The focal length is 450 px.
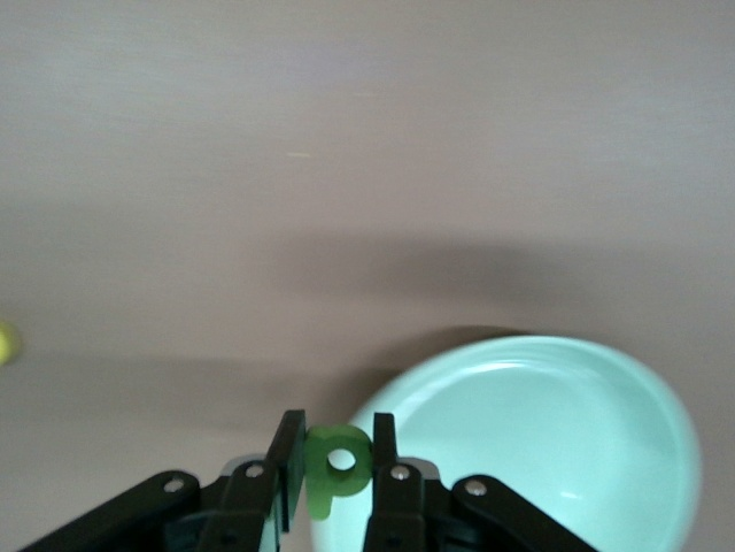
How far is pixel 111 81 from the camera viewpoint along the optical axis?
19.1 cm

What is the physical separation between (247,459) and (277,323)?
102mm

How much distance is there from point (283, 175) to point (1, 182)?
12.5 cm

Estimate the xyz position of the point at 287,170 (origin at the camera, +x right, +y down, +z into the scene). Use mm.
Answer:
(-38, -50, 206)

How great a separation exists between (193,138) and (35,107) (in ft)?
0.221

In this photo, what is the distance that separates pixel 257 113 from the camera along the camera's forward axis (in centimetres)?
19.9

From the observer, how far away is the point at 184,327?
8.61 inches

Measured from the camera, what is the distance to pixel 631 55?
0.677ft

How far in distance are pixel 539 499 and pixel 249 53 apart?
0.276 metres

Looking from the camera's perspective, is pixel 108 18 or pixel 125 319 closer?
pixel 108 18

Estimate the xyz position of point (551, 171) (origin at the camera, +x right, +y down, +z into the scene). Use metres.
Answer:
(0.089, -0.052, 0.216)

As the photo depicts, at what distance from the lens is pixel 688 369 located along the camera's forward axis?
0.247 meters

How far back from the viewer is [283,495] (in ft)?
0.408

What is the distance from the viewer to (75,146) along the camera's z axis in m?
0.196

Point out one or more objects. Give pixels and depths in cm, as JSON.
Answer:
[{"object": "green plate", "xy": [551, 426], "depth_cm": 24.0}]

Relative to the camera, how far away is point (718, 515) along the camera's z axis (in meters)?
0.272

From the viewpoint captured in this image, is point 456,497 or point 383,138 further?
point 383,138

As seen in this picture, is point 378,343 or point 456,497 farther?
point 378,343
